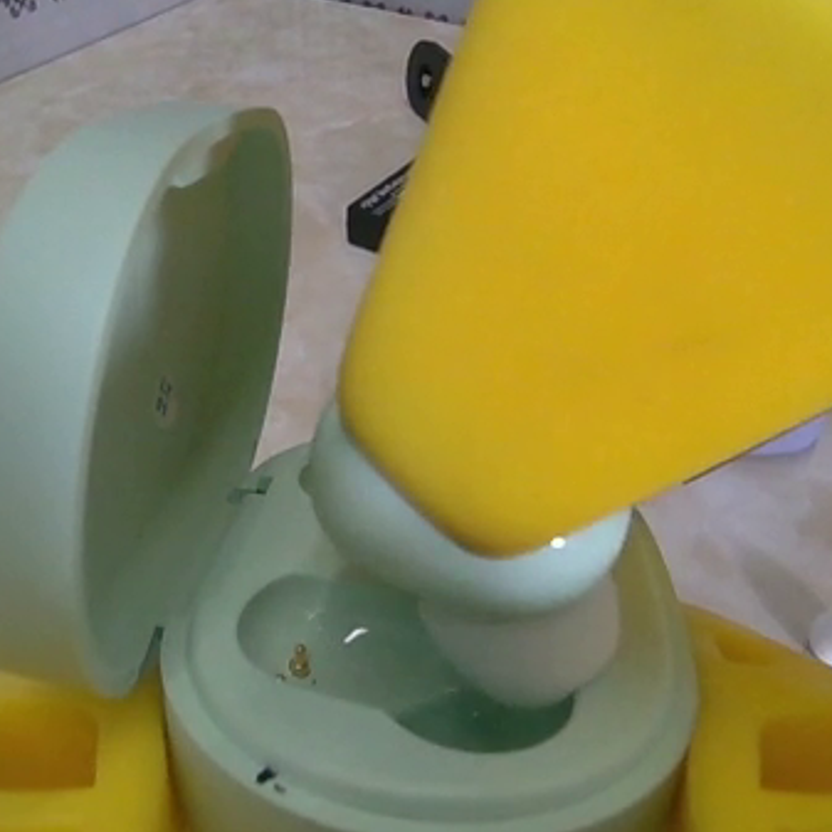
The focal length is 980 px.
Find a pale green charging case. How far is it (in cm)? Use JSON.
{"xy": [114, 519], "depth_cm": 6.7}
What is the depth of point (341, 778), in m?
0.057
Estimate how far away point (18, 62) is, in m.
0.610
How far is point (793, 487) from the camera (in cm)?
32.6
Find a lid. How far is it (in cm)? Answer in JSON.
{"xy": [43, 536], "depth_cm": 5.2}
